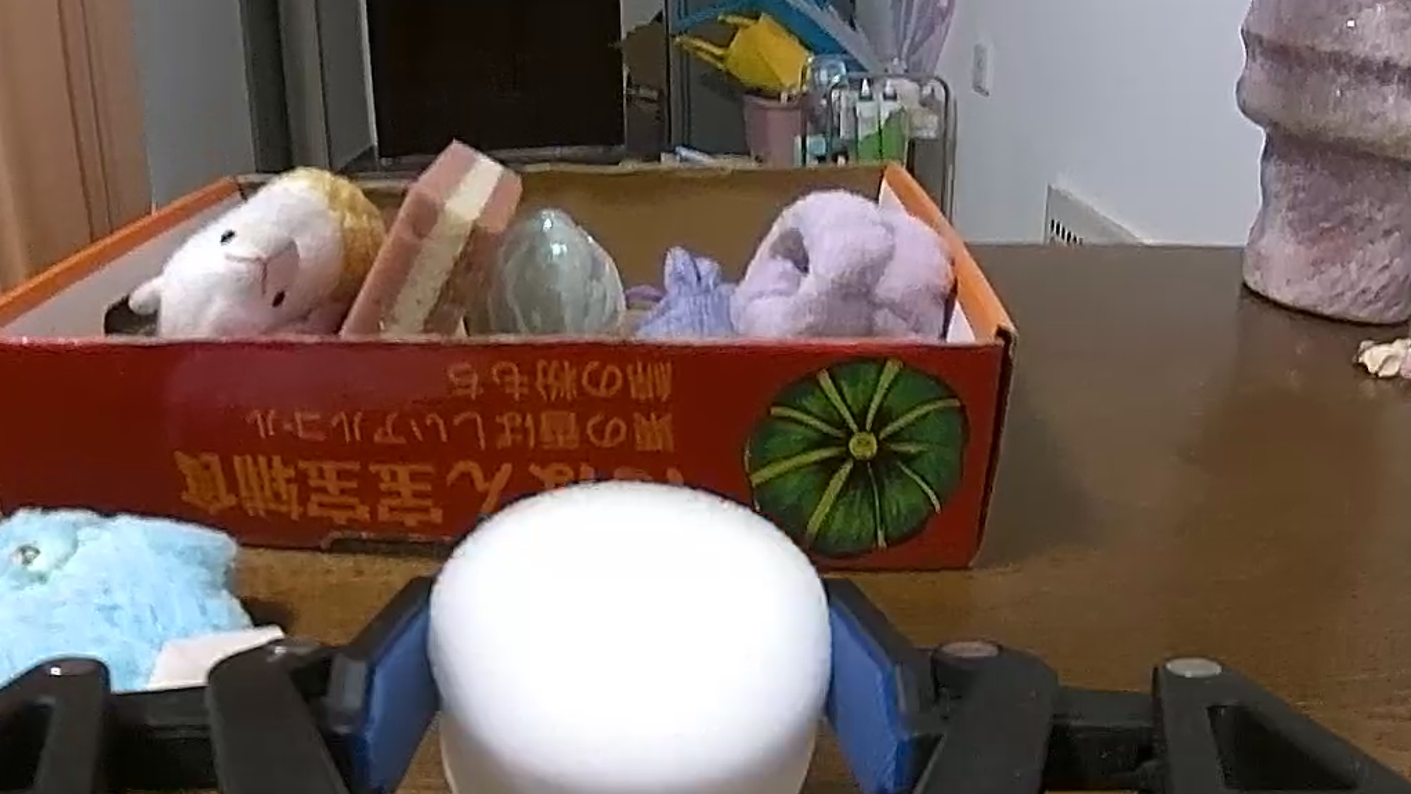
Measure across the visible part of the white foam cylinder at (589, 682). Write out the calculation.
Physical size ≈ 4.8 cm
Endpoints: (436, 682), (829, 682)
Size in the image = 829 − 436 = 393 px
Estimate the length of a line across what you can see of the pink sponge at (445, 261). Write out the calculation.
Physical size ≈ 3.4 cm
Endpoints: (389, 234), (487, 282)
Size in the image = √((487 − 389)² + (282 − 234)²) = 109 px
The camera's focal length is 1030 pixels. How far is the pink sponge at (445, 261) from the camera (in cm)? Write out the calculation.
Depth = focal length × physical size ÷ size in the image = 1030 × 3.4 ÷ 109 = 32.1 cm
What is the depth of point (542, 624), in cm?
11.8
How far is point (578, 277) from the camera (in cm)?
37.2
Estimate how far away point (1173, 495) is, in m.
0.31
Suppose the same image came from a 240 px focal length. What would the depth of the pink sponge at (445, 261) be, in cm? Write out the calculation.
Depth = focal length × physical size ÷ size in the image = 240 × 3.4 ÷ 109 = 7.5 cm
